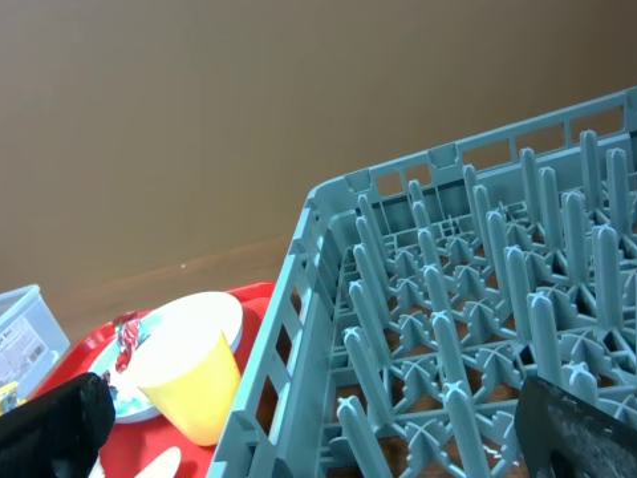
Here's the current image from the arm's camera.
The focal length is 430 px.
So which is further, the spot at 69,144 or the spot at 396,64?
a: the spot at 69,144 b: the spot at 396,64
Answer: a: the spot at 69,144
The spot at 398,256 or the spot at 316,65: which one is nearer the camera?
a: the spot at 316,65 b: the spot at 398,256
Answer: b: the spot at 398,256
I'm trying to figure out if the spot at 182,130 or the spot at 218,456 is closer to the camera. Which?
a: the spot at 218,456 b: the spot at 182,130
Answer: a: the spot at 218,456
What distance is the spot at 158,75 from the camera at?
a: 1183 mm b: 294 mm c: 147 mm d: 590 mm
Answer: d: 590 mm
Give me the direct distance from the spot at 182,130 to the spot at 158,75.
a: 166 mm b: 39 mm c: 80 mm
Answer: c: 80 mm
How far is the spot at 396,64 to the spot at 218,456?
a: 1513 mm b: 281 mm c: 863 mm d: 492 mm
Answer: d: 492 mm
